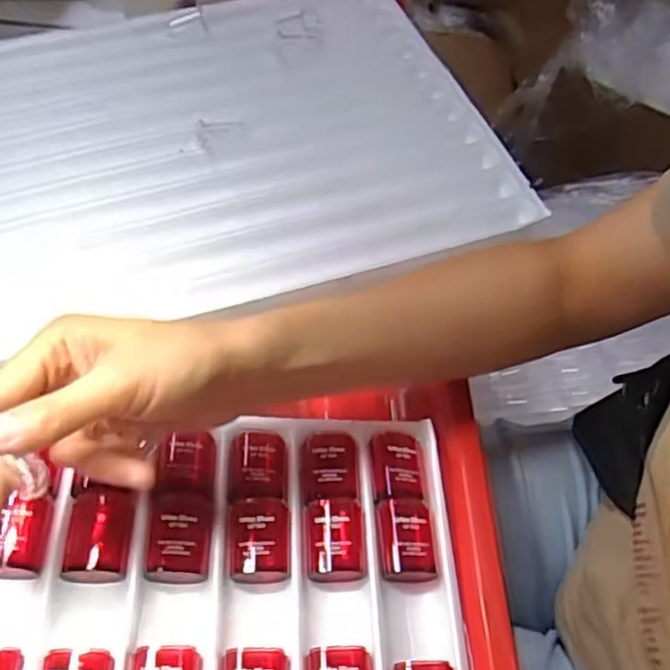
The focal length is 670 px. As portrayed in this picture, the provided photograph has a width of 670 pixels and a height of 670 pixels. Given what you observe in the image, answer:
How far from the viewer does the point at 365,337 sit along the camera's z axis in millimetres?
341

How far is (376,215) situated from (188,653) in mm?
293

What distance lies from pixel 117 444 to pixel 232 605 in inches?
4.34

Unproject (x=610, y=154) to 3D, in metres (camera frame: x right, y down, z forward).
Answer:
(0.448, -0.290, 1.121)

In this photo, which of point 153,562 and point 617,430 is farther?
point 617,430

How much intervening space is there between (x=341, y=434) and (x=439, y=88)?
0.30 meters

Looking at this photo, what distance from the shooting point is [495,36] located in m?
1.39

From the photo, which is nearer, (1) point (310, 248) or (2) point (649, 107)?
(1) point (310, 248)

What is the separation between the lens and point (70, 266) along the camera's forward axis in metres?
0.42

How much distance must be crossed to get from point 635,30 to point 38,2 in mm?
871

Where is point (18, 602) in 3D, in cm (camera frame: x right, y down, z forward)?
(-16.0, 13.5, 32.7)

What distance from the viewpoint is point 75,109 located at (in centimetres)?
50.0

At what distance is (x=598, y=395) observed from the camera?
2.363 feet

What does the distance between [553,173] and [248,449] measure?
0.95m

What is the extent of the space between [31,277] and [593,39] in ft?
3.33

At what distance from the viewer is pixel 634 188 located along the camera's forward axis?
0.91 m

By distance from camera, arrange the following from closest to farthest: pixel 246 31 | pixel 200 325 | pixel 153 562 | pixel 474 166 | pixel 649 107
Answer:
pixel 200 325 → pixel 153 562 → pixel 474 166 → pixel 246 31 → pixel 649 107

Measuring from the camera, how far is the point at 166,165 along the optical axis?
47.0 centimetres

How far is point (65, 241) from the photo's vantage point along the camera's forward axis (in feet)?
1.42

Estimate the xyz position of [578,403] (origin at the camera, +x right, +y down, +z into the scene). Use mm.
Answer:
(264, 75, 723)

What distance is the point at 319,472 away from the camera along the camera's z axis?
0.38 metres

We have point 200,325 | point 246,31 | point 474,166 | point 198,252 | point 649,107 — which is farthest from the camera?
point 649,107

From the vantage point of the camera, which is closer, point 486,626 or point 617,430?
point 486,626
